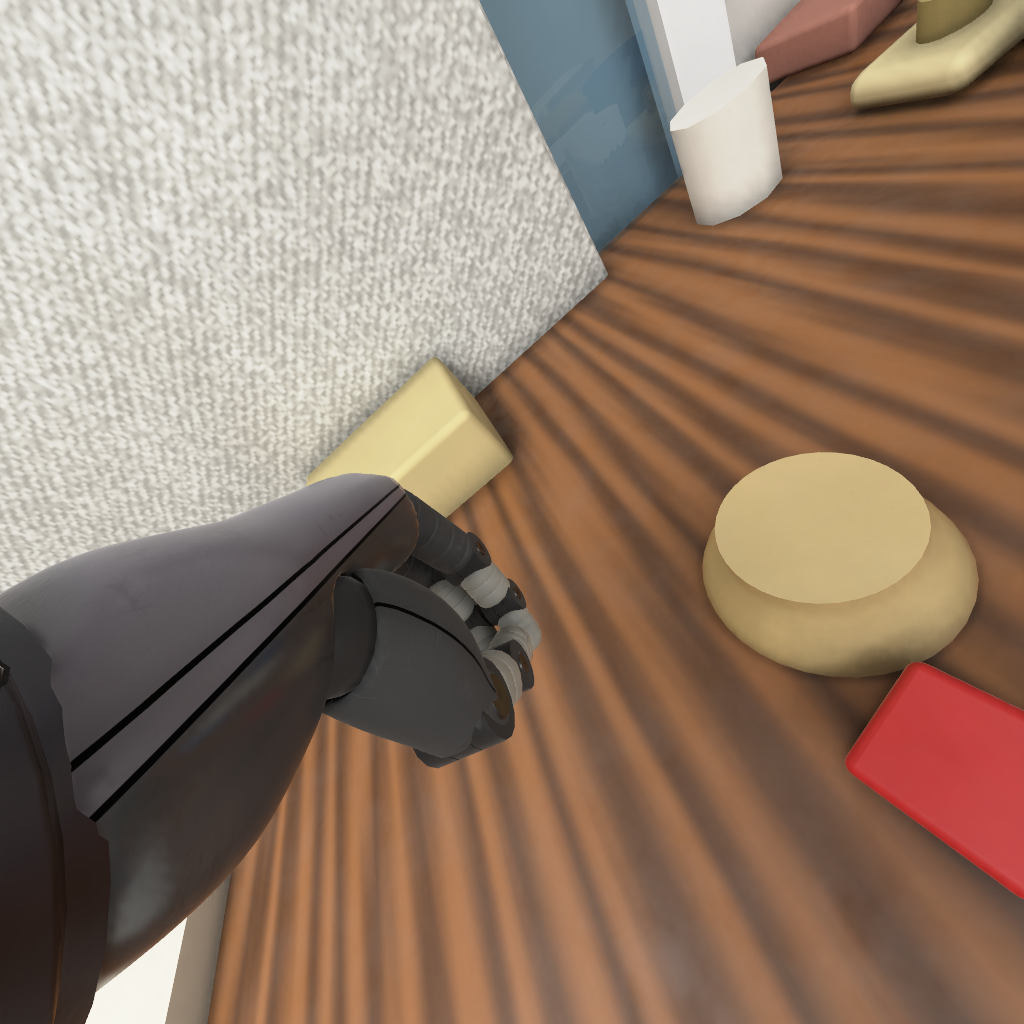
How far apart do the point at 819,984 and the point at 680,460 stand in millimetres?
307

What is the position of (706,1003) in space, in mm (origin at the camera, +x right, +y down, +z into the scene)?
(90, 227, 190)

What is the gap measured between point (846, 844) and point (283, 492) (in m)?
0.71

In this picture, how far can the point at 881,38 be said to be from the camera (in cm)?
51.8

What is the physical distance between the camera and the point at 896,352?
0.30m

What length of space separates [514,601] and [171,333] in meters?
0.57

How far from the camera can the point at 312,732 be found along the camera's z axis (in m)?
0.06

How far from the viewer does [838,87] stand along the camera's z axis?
0.52 m

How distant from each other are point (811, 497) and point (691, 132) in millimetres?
464

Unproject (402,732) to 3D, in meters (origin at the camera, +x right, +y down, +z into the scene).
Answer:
(-0.022, 0.044, 0.082)

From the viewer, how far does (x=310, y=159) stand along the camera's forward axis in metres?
0.43

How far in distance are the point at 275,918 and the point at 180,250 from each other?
0.66 metres

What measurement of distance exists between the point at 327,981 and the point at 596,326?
68.7 cm

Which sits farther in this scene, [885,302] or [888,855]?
[885,302]

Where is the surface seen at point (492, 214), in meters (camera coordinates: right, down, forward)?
(-0.024, -0.374, 0.515)

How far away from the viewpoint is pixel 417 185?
47.6 cm

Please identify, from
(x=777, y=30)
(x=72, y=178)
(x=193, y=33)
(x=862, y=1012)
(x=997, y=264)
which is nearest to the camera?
(x=862, y=1012)

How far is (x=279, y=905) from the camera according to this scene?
356mm

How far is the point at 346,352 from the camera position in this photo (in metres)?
0.55

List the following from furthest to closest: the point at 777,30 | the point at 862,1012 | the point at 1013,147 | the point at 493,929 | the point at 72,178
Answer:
1. the point at 777,30
2. the point at 72,178
3. the point at 1013,147
4. the point at 493,929
5. the point at 862,1012

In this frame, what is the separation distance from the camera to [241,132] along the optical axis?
40.8cm

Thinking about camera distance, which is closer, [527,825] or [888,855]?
[888,855]
